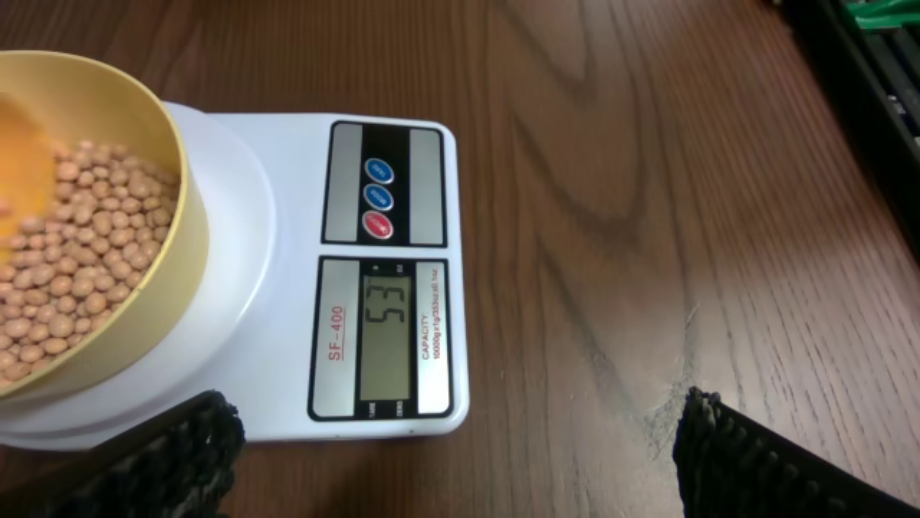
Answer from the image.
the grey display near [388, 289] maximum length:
5.1cm
